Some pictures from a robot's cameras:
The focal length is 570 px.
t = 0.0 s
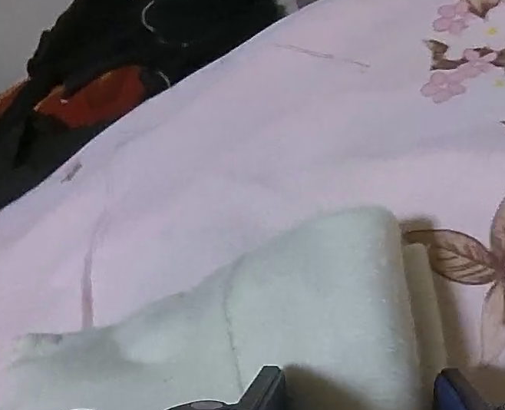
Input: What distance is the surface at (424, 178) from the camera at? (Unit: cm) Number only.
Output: 21.9
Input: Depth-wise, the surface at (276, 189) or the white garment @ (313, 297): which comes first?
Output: white garment @ (313, 297)
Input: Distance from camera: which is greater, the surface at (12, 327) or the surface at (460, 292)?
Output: surface at (12, 327)
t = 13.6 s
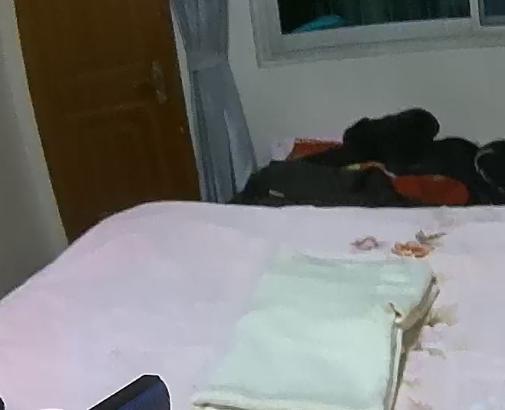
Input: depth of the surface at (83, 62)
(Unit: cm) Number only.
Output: 255.5
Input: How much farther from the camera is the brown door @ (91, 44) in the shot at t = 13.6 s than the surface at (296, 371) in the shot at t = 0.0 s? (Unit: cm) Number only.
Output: 236.4
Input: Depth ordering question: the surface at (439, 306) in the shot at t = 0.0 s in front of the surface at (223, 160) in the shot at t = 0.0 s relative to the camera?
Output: Yes
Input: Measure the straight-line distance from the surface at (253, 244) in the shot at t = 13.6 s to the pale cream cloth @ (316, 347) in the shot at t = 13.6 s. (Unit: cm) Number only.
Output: 31.9
